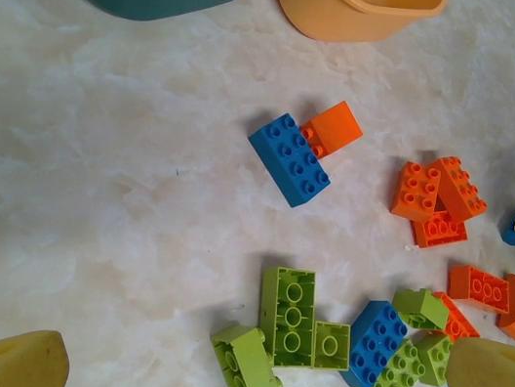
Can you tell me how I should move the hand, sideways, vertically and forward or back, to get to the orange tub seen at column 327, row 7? 2.1 in right, 3.4 in up, 10.6 in forward
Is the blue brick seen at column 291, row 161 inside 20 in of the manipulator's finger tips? yes
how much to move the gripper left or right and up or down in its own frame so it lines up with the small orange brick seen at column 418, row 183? 5.7 in right, 2.2 in down
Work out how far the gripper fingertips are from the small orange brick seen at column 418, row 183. roughly 11.7 in
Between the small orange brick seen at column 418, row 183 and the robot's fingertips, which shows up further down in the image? the robot's fingertips
